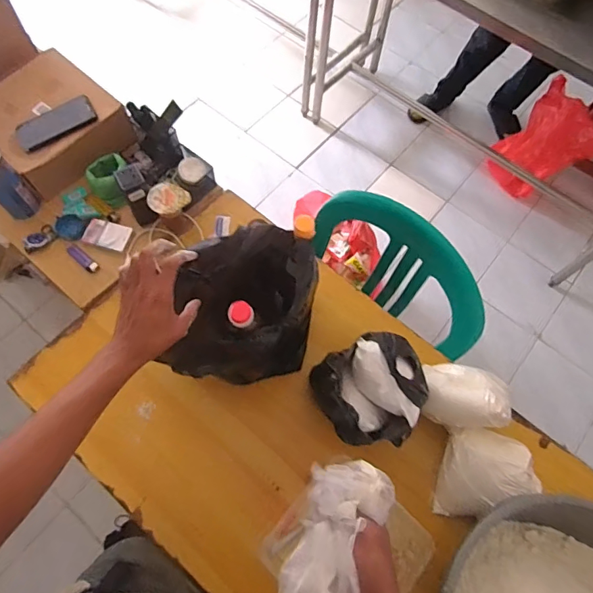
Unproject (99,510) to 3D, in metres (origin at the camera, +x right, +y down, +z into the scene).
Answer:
(-0.643, 0.699, 1.456)

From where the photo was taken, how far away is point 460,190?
6.379ft

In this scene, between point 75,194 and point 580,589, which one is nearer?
point 580,589

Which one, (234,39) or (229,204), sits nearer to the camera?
(229,204)

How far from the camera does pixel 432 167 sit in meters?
1.981

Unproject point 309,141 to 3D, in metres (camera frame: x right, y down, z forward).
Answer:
(0.059, -0.716, 2.050)

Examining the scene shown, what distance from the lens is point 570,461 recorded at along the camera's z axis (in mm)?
824

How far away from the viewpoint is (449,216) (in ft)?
6.269

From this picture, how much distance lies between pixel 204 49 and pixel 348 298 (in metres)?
1.736

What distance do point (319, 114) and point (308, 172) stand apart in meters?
0.288

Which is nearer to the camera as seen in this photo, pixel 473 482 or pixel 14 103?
pixel 473 482

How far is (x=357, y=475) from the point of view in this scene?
1.618 feet

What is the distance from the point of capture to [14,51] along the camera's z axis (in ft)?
3.296

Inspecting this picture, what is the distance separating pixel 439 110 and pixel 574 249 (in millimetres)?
863

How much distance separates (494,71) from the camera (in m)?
1.986

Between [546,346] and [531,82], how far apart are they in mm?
1151

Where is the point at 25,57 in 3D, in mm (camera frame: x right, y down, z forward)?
(-621, -548, 1022)

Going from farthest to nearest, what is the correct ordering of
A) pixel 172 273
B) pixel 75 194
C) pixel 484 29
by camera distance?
pixel 484 29 → pixel 75 194 → pixel 172 273

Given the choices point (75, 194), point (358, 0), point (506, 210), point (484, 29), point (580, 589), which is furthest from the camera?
point (358, 0)

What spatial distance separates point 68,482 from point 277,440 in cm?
100.3

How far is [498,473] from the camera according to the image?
2.350 ft

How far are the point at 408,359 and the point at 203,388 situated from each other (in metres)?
0.378

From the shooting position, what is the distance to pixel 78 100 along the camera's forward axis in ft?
3.191
